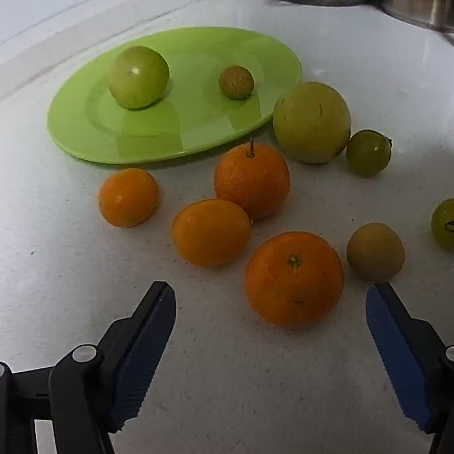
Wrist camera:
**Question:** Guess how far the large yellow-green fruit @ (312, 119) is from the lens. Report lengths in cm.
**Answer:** 18.6 cm

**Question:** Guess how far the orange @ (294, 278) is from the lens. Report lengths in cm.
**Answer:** 12.7 cm

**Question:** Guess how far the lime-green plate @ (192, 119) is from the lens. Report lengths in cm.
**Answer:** 24.3 cm

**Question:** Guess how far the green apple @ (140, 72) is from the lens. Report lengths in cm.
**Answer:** 22.8 cm

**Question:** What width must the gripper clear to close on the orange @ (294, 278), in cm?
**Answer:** 4.1 cm

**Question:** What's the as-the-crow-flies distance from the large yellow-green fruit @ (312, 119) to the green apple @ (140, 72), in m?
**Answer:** 0.137 m

